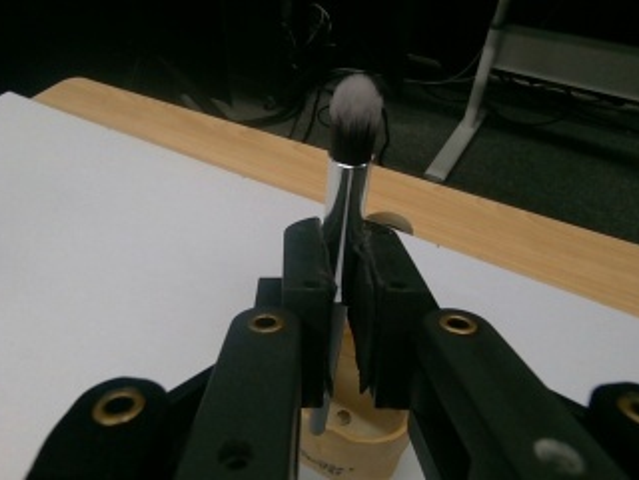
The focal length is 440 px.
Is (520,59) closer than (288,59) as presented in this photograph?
Yes

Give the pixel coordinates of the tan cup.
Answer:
[356,429]

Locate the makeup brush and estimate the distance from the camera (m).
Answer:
[350, 151], 0.083 m

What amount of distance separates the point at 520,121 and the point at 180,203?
1674 millimetres

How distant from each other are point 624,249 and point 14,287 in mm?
524

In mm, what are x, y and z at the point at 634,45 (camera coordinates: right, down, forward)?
(910, -565, 1295)

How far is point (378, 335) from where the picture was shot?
79 mm

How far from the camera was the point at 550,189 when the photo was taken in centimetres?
147.8

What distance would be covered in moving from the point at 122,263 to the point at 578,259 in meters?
0.393

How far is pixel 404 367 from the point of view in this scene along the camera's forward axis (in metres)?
0.080

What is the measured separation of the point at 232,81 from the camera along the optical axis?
5.413 ft

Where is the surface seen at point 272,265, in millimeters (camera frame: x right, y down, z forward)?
(-39, 21, 359)

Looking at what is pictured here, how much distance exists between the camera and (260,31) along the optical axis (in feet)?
5.088

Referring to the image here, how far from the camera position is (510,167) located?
5.088ft

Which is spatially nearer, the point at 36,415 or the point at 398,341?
the point at 398,341

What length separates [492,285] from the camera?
0.343m

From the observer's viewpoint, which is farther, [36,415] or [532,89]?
[532,89]

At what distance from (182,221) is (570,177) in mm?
1505

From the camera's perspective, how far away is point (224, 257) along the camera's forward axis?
36.6 centimetres
